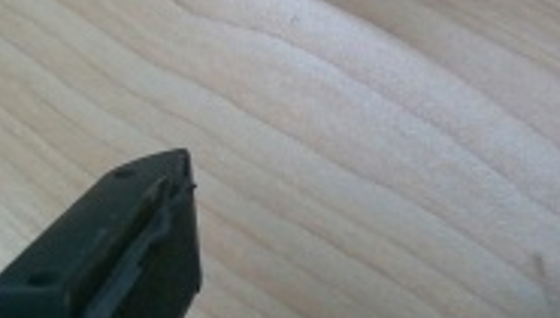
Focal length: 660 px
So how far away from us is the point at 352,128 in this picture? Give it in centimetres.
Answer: Close to 13.5 cm.
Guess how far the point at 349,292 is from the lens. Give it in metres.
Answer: It's about 0.122 m away.
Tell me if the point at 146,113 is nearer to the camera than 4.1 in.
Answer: No.
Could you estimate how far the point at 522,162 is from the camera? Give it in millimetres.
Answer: The point at 522,162 sits about 126 mm away.
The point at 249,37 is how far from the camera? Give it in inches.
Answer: Roughly 5.9 in.
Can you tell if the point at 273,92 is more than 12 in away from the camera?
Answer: No.
